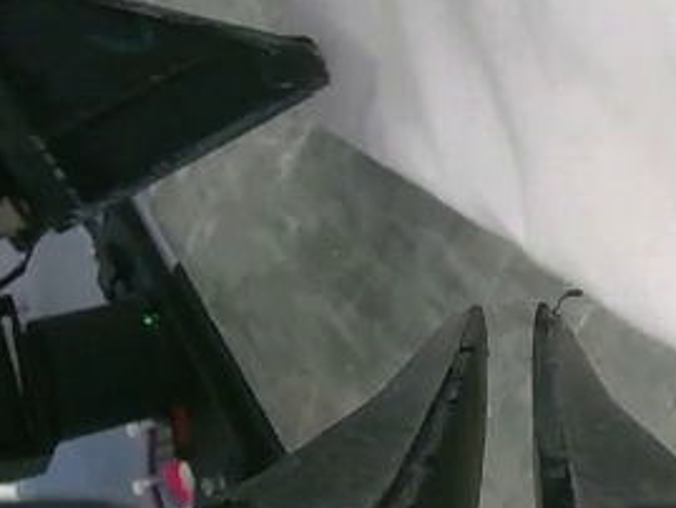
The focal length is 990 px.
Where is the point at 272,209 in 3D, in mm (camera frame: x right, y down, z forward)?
(-25, -18, 417)

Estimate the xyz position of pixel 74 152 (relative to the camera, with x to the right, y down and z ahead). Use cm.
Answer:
(-6.8, -2.7, 28.1)

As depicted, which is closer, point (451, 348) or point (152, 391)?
point (451, 348)

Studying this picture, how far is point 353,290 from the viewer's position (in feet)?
1.201

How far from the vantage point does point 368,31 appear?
0.974 feet

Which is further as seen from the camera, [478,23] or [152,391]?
[152,391]

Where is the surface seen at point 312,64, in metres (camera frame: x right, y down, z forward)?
(-0.007, -0.055, 0.290)

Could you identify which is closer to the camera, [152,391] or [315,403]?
[315,403]

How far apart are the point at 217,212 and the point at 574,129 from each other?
276mm

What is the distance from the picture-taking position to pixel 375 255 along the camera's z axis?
0.347 meters

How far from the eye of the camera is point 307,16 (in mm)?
328

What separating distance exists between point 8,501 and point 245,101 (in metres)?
0.254

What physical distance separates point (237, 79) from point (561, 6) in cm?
10.6

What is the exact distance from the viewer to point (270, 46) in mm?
287

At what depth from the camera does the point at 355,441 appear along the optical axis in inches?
3.79

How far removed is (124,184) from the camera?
0.937 feet

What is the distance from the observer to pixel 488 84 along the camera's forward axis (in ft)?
0.817

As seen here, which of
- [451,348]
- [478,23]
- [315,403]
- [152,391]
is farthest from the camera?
[152,391]

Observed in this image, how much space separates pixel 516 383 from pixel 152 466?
0.362m

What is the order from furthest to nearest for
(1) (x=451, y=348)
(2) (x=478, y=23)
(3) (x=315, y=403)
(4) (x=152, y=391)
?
1. (4) (x=152, y=391)
2. (3) (x=315, y=403)
3. (2) (x=478, y=23)
4. (1) (x=451, y=348)

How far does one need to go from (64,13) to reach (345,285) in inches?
5.61

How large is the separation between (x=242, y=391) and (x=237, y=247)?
0.233 feet

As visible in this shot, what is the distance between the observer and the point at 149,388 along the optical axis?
0.520m
